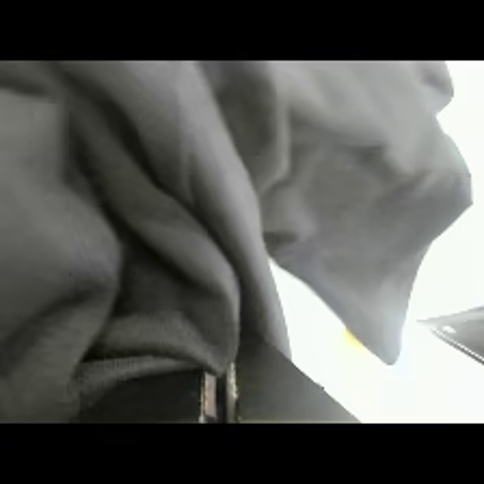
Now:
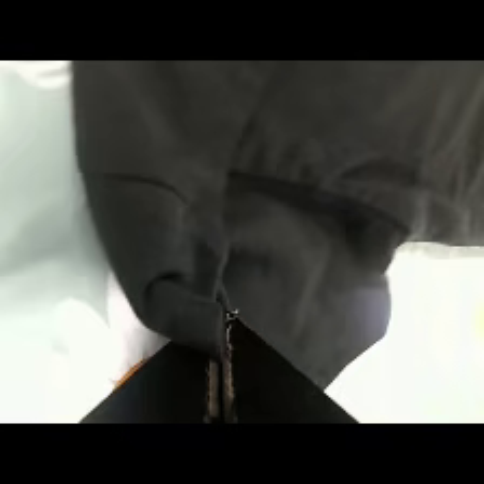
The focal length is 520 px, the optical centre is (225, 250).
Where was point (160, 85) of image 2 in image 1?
out of view
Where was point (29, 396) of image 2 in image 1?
out of view
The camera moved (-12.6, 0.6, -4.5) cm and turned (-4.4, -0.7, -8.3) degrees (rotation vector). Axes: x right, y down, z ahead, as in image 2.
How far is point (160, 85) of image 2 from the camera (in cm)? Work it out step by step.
In image 1: out of view, so can't triangulate
Depth by eye ~ 17.6 cm
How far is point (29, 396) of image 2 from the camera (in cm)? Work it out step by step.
In image 1: out of view, so can't triangulate
Depth by eye ~ 17.4 cm
